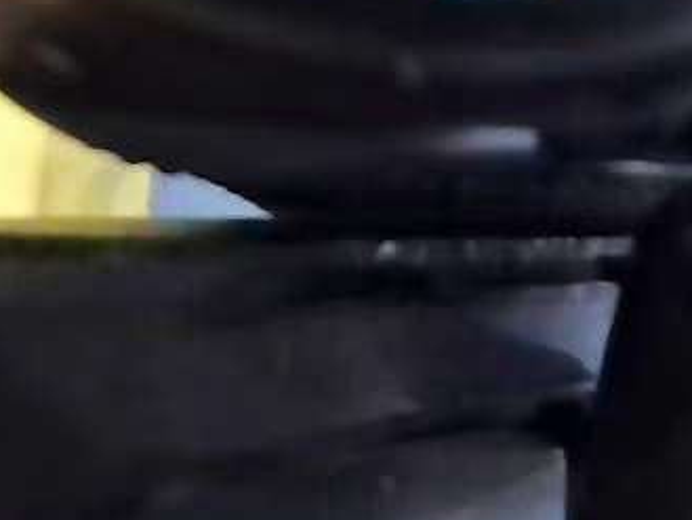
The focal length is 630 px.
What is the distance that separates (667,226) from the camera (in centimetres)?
5.8

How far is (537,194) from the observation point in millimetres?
64

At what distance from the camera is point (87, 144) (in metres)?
0.071

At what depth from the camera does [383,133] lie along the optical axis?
0.058 meters

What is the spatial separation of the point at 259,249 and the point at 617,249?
4.5 cm

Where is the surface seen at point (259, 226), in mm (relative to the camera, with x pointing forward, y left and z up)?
(81, 10, 4)

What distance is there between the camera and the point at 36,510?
87mm

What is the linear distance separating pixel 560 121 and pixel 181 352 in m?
0.055

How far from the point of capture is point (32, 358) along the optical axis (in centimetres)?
8.3

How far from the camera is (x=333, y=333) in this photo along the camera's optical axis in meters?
0.085

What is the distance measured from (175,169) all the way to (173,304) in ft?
0.065

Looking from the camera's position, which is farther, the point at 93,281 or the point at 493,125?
the point at 93,281

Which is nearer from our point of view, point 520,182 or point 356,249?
point 520,182

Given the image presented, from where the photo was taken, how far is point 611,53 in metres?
0.047

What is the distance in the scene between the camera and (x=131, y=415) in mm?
86

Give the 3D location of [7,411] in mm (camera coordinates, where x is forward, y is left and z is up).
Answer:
(84, 39, -19)

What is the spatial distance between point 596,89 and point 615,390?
0.118ft

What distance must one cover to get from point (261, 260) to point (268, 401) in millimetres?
19

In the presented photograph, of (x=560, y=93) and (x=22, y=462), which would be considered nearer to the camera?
(x=560, y=93)

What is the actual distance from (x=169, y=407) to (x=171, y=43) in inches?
1.86

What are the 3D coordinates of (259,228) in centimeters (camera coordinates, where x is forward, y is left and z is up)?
(8.0, 1.0, 0.4)
